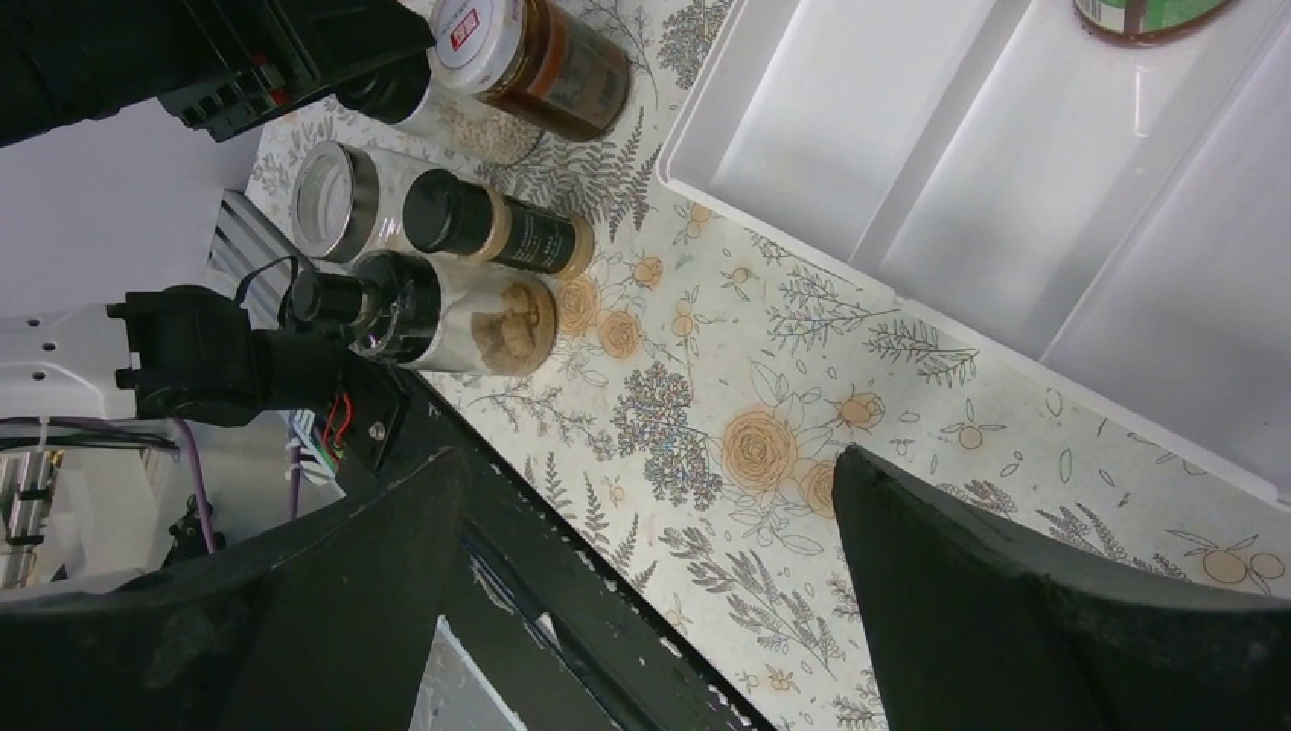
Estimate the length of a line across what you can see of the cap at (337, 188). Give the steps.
Real span ≈ 6.3 cm
Edge pixels: (325, 259), (345, 146)
Span in pixels = √((345 − 325)² + (259 − 146)²) = 115 px
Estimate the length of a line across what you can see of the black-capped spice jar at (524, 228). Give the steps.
Real span ≈ 10.9 cm
Edge pixels: (404, 205), (593, 242)
Span in pixels = √((593 − 404)² + (242 − 205)²) = 193 px
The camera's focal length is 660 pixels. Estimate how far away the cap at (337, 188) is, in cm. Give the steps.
Distance = focal length × real span ÷ span in pixels = 660 × 6.3 ÷ 115 = 36.2 cm
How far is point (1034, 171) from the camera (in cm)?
25.7
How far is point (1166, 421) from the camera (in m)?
0.231
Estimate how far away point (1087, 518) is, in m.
0.246
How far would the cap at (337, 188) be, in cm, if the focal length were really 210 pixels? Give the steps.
Distance = focal length × real span ÷ span in pixels = 210 × 6.3 ÷ 115 = 11.5 cm
